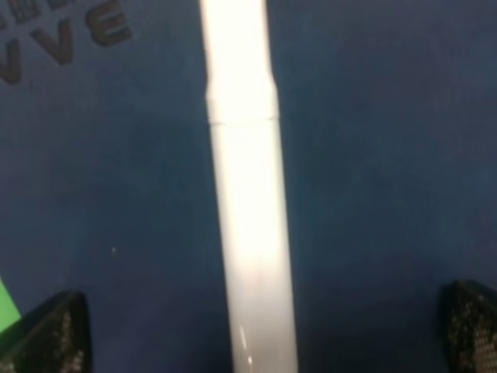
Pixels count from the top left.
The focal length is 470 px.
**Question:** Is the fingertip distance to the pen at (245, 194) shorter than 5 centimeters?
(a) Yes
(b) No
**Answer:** a

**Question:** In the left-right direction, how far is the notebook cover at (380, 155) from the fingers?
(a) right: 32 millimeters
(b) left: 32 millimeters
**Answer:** a

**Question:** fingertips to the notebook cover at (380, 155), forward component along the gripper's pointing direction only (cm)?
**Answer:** 1.8 centimeters.

